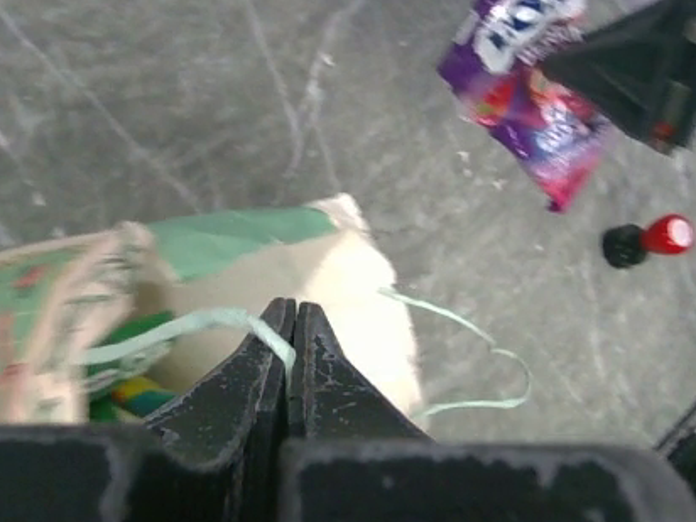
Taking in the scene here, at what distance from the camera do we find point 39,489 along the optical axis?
0.040 m

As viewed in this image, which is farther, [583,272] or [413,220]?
[583,272]

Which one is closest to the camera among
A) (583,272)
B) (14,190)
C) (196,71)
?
(14,190)

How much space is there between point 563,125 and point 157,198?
0.942 ft

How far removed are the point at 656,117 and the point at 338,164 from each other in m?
0.257

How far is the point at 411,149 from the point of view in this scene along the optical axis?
0.572 m

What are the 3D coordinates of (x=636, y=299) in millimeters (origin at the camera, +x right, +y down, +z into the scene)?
(273, 37, 636)

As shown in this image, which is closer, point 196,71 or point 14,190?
point 14,190

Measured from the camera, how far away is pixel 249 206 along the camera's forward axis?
51.4cm

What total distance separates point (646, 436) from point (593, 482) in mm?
644

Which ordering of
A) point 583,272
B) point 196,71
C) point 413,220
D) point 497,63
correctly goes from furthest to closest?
1. point 583,272
2. point 413,220
3. point 196,71
4. point 497,63

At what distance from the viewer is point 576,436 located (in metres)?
0.585

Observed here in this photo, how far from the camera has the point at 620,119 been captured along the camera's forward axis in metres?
0.381

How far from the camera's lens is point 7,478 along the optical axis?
0.132 feet

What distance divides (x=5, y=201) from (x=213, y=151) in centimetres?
15.2

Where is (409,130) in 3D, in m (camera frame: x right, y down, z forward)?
(0.053, -0.113, 0.575)

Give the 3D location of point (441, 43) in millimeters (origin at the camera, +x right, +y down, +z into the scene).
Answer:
(86, -201, 604)

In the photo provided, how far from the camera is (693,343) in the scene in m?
0.654

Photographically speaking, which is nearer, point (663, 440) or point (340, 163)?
point (340, 163)

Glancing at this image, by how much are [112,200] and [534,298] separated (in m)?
0.365

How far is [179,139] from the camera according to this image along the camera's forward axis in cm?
49.9

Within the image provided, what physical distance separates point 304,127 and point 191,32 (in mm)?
117

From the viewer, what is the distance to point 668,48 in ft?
1.072
